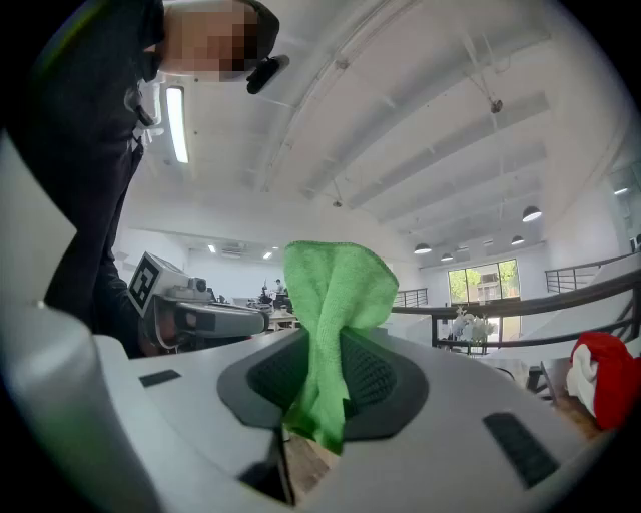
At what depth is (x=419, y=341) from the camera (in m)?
0.60

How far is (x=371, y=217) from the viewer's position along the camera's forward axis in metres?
4.62

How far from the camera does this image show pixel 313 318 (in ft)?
0.34

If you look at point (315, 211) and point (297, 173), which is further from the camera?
point (315, 211)

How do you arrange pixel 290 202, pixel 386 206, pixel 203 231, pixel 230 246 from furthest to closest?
pixel 230 246 → pixel 386 206 → pixel 290 202 → pixel 203 231

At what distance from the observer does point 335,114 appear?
1.82 metres

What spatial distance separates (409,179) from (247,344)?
4063 mm

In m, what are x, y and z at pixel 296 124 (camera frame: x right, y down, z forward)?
(-0.379, -1.813, 1.711)

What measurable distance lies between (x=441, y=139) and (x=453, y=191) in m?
1.51

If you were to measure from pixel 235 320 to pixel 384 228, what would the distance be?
5222 mm

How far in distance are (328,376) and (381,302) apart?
6.6 centimetres

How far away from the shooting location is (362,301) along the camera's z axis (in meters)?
0.11

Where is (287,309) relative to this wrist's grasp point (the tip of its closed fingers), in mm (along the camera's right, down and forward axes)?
(-658, 945, 2542)

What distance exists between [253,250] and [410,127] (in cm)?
542.4

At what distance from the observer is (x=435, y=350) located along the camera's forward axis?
6.2 cm

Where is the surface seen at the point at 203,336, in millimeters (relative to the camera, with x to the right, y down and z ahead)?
(-118, 80, 115)

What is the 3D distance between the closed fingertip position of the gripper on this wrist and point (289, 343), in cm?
2.9

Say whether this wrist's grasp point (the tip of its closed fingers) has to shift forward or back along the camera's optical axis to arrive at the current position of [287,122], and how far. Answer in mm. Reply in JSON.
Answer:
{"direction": "forward", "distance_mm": 1616}

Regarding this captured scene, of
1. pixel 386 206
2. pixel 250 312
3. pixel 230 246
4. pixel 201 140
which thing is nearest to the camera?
pixel 250 312

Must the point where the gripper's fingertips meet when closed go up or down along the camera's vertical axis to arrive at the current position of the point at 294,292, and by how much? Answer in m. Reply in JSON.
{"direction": "up", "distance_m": 0.025}

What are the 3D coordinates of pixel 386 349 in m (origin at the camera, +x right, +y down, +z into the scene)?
(0.033, 0.051, 0.070)

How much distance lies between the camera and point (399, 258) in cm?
495.9

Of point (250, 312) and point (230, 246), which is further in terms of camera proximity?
point (230, 246)

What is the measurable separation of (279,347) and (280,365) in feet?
0.03

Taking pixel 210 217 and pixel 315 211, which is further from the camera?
pixel 315 211

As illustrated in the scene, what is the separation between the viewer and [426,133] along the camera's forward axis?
2.00 m

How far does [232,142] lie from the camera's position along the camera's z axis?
2016 mm
